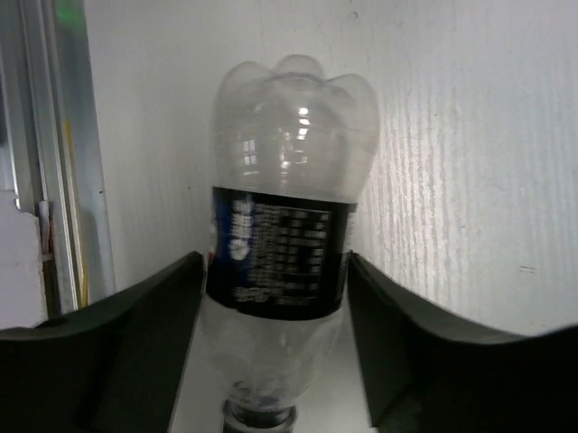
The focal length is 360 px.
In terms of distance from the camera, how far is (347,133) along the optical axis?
15.2cm

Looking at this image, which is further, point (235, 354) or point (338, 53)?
point (338, 53)

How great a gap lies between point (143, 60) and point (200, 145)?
0.167 ft

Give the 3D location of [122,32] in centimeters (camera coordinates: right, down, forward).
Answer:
(-8.2, -9.3, 17.2)

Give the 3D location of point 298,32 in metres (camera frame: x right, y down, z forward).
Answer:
(0.004, -0.089, 0.164)

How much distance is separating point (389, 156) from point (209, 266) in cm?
9.5

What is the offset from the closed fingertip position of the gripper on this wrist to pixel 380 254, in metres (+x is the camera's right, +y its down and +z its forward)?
(0.049, -0.001, 0.017)

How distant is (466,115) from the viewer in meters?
0.159

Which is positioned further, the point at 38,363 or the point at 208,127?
the point at 208,127

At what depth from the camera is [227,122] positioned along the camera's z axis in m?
0.144

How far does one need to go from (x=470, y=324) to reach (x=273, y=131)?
0.298ft

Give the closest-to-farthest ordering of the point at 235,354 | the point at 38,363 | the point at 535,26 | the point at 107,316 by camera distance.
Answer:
the point at 38,363, the point at 107,316, the point at 235,354, the point at 535,26

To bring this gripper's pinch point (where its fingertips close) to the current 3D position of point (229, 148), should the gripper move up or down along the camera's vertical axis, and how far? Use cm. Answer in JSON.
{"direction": "up", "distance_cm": 4.6}

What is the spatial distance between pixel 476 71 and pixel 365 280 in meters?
0.113

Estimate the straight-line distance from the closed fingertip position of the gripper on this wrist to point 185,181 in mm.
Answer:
62

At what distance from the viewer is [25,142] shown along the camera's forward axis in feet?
0.593

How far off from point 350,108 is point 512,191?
0.083 meters

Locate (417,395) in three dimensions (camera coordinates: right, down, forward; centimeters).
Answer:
(2.5, 3.4, 6.9)

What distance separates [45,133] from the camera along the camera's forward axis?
0.179 metres

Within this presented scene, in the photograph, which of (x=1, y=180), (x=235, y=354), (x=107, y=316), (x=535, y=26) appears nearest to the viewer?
(x=107, y=316)

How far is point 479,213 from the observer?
0.161 m

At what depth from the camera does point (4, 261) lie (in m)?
0.181

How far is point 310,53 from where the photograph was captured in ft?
0.539

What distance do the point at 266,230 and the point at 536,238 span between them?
0.128 m

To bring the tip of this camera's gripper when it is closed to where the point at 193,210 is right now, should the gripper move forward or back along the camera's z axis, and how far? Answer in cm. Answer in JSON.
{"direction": "forward", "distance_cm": 2.4}

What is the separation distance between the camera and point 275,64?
0.544 ft
